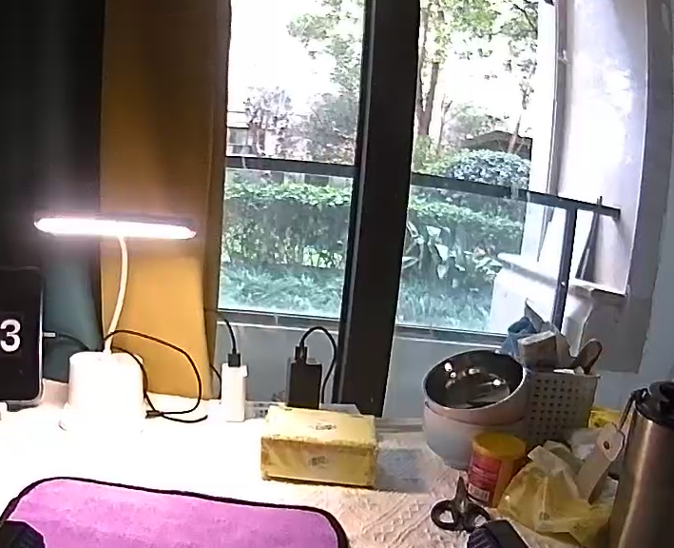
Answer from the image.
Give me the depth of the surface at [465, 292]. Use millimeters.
I'd say 2664mm.
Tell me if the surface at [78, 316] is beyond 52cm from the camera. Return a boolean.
true
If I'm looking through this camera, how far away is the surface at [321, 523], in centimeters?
Close to 49.7cm.
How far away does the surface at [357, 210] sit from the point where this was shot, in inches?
Around 33.2in.
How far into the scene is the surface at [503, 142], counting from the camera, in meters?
I'd say 2.496m.
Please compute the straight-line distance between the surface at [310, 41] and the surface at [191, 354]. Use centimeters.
It comes to 84.7cm.
